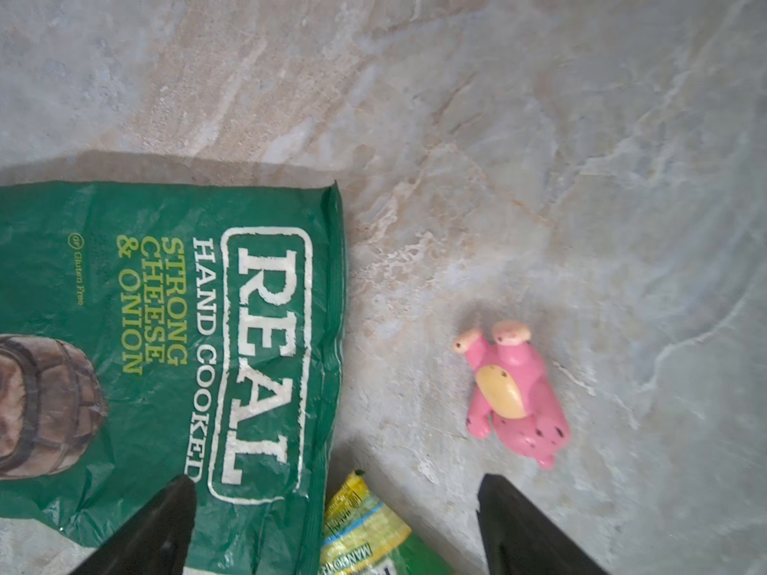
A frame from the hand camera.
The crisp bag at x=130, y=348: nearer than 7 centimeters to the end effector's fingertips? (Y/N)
N
